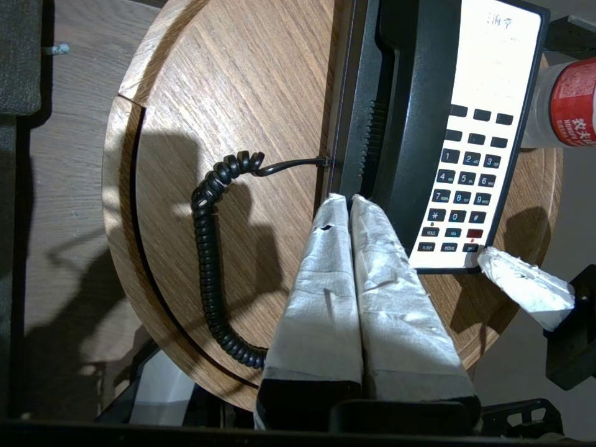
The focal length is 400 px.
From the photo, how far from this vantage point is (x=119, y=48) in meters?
0.775

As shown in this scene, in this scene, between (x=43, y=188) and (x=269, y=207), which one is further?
(x=43, y=188)

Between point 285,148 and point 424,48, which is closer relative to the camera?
point 424,48

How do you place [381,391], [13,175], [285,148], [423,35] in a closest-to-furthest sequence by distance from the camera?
[381,391], [423,35], [285,148], [13,175]

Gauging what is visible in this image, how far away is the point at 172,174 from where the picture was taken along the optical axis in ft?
0.919

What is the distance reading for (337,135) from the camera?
27.7 centimetres

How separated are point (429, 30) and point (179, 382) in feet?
2.007

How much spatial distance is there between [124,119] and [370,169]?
0.162 metres

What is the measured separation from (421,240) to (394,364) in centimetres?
24.4

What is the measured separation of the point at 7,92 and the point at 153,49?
0.379 meters

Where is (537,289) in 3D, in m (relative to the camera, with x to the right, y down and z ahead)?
(0.175, 0.048, 0.287)

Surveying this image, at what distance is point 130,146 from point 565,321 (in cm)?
32.7

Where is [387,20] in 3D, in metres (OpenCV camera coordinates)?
(0.055, -0.123, 0.243)

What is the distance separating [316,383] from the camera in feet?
0.240

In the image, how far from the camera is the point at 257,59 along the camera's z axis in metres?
0.285

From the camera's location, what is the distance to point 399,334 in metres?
0.083

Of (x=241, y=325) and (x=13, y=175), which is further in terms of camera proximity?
(x=13, y=175)

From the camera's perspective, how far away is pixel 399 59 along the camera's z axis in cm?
23.8

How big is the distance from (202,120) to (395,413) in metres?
0.253

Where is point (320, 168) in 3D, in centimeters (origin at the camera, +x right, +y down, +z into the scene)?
(1.8, -4.2, 31.1)

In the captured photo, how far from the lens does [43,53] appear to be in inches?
28.92

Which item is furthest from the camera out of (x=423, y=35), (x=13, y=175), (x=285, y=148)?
(x=13, y=175)

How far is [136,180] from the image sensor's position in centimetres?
27.4
